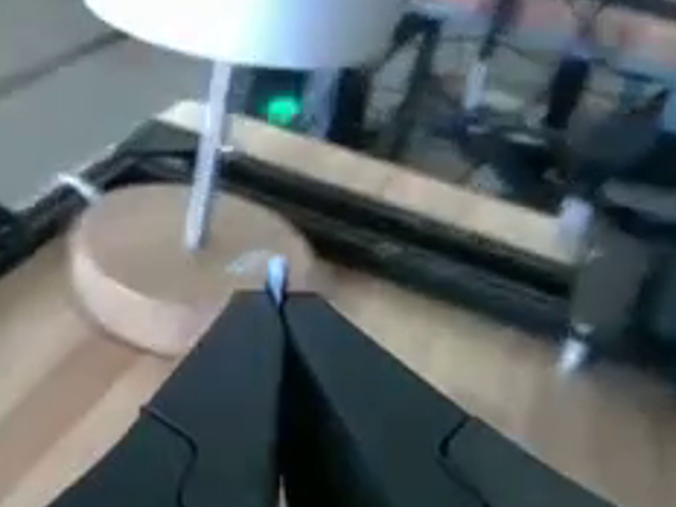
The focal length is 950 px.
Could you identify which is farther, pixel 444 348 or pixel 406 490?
pixel 444 348

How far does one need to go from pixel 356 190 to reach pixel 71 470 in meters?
0.331

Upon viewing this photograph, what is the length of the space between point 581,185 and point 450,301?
20.7 cm

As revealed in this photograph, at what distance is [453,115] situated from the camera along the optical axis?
231.0cm

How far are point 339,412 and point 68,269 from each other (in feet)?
1.598

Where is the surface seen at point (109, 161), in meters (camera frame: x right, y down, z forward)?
(-0.157, -0.063, 0.631)

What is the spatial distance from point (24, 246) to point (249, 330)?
1.538 ft

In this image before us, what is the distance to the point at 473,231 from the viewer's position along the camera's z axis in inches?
26.35

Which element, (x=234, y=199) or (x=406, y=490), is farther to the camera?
(x=234, y=199)

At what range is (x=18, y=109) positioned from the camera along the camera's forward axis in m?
2.477

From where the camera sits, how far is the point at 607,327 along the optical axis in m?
0.585

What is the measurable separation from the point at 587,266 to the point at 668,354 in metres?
0.077

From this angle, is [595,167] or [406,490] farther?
[595,167]

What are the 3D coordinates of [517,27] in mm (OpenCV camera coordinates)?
(284, -366, 1553)

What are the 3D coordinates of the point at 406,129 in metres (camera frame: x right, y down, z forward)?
(0.160, -0.304, 2.330)

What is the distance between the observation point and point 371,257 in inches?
24.45

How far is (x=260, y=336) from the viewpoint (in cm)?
9.2

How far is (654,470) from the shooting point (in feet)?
1.705

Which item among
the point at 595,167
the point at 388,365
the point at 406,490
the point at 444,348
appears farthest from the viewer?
the point at 444,348

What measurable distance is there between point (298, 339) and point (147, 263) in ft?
1.405

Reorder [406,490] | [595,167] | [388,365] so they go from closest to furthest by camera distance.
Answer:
[406,490] → [388,365] → [595,167]

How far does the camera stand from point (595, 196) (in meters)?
0.421

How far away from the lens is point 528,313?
60.4cm
